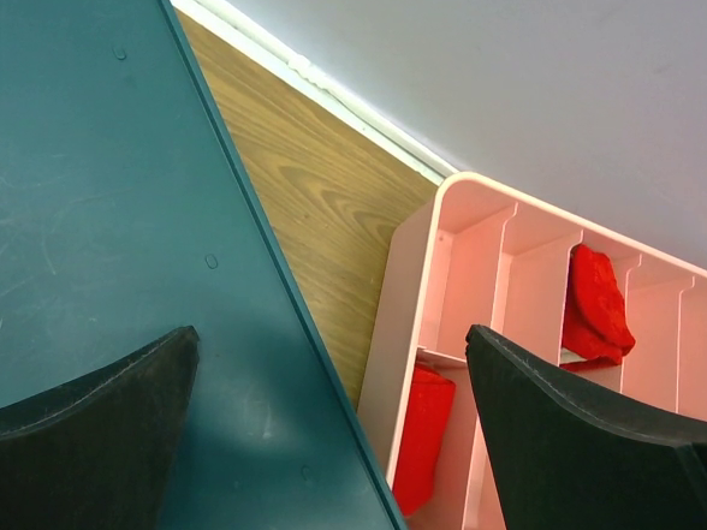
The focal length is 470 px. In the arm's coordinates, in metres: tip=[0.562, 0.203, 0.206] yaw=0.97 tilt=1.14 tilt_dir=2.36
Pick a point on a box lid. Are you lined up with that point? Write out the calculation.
Box lid: pixel (83, 225)
Spot straight below the gripper: (313, 343)
Error right in the picture ~ -0.075 m
Error up in the picture ~ 0.036 m
Picture right, in the arm's axes = (cos(yaw), sin(yaw)) = (cos(0.97), sin(0.97)) = (0.565, 0.825)
Picture up, in the arm's axes = (-sin(yaw), cos(yaw)) = (-0.825, 0.565)
Move = error right * picture right + error up * picture up = -0.075 * (0.565, 0.825) + 0.036 * (-0.825, 0.565) = (-0.072, -0.042) m
Goal = tip + move = (0.562, 0.203) + (-0.072, -0.042) = (0.490, 0.161) m
Distance to move = sqrt((-0.072)**2 + (-0.042)**2) = 0.083 m
Lined up (within 0.02 m)? 0.083 >= 0.02, so no
